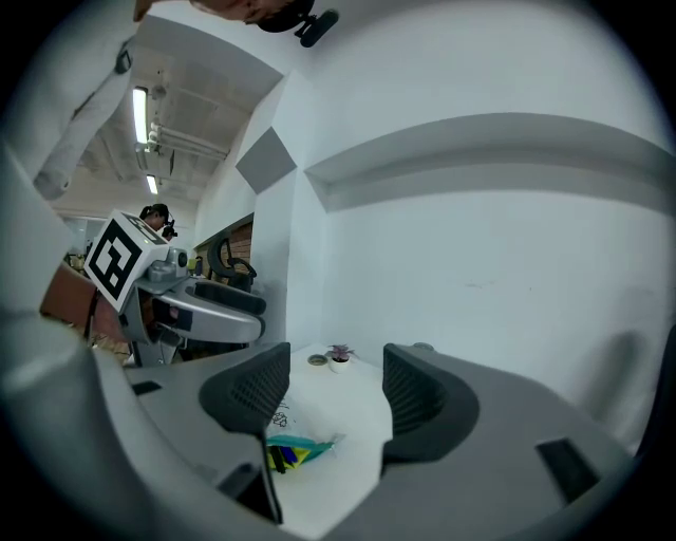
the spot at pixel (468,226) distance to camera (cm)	39
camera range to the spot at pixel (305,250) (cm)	66
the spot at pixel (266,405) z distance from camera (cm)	6
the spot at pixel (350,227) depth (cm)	66
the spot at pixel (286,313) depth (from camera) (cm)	59
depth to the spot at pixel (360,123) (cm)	45
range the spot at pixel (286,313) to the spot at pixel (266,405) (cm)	57
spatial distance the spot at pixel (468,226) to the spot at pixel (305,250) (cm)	59
